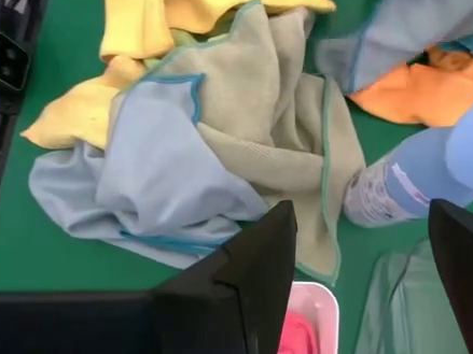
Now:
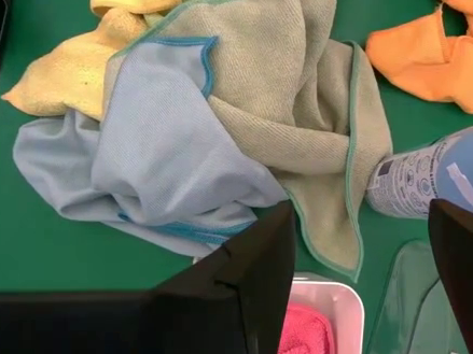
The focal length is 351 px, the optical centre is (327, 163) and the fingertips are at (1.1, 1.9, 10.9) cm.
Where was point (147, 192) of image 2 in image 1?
[144, 206]
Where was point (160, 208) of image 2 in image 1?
[155, 219]
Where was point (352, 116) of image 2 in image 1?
[326, 138]
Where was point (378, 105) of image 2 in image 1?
[350, 128]
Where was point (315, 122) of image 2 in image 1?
[293, 144]
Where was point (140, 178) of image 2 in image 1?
[138, 193]
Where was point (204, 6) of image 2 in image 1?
[194, 50]
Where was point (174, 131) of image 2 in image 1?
[166, 153]
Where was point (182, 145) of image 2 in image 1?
[174, 164]
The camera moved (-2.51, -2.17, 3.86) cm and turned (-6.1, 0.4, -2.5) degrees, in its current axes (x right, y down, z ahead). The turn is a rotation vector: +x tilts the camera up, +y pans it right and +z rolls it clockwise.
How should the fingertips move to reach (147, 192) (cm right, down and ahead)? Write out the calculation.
Same point in image 1: (144, 206)
Lens distortion: small
With the camera's turn undone = (144, 206) rotated by (6.1, -0.4, 2.5) degrees = (141, 160)
Shift in y = 160 - 192 = -32 px
Pixels from centre = 160 - 163 = -3 px
Depth = (focal length * move down - pixels from centre * move ahead) / shift = (351 * (-2.17) - (-3) * 3.86) / (-32) = (-761.67 - (-11.58)) / (-32) = -750.09 / (-32) = 23.4 cm
Right of the camera = (x - centre x) * depth / focal length = (147 - 327) * 23.4 / 351 = -12.0 cm
Down from the camera = (y - centre y) * depth / focal length = (192 - 163) * 23.4 / 351 = 1.9 cm
From the fingertips = (right, down, depth) - fingertips = (-12.0, 1.9, 23.4) - (1.1, 1.9, 10.9) = (-13.1, 0.0, 12.5) cm
Would the fingertips close on that exact spot? no
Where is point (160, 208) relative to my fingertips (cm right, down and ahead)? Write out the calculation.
Same point in image 1: (155, 219)
Lens distortion: small
With the camera's turn undone = (155, 219) rotated by (6.1, -0.4, 2.5) degrees = (152, 174)
Shift in y = 174 - 208 = -34 px
Pixels from centre = 174 - 163 = 11 px
Depth = (focal length * move down - pixels from centre * move ahead) / shift = (351 * (-2.17) - 11 * 3.86) / (-34) = (-761.67 - 42.46) / (-34) = -804.13 / (-34) = 23.7 cm
Right of the camera ≈ -11.4 cm
Down from the camera ≈ 3.0 cm
From the fingertips = (right, down, depth) - fingertips = (-11.4, 3.0, 23.7) - (1.1, 1.9, 10.9) = (-12.5, 1.1, 12.8) cm
Would the fingertips close on that exact spot? no
